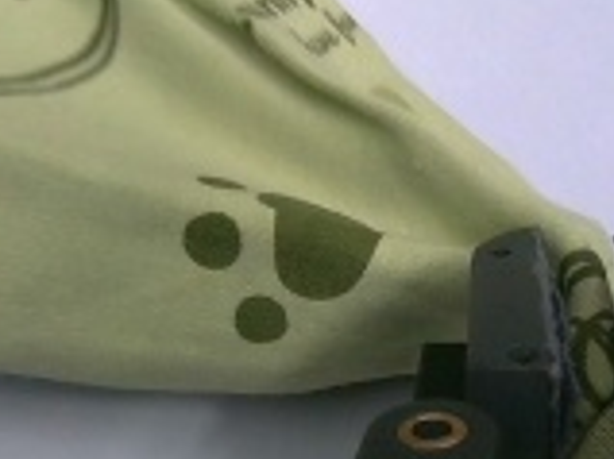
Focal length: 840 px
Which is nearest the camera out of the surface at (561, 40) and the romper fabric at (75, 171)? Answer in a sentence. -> It looks like the romper fabric at (75, 171) is nearer.
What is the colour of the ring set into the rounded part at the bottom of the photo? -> The ring is a copper or orange-brown colour.
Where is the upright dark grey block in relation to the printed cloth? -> Next to the dark spots, on the cloth's right-hand side
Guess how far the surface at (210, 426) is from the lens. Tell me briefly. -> 12.9 centimeters from the camera.
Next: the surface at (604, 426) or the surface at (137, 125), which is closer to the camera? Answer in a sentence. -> The surface at (604, 426) is closer to the camera.
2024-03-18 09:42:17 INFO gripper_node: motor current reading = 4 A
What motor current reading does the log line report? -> The log line reports a motor current reading of 4 A.
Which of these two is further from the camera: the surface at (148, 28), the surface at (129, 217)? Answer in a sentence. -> I'd go with the surface at (148, 28).
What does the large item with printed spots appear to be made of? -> Soft woven or knitted fabric
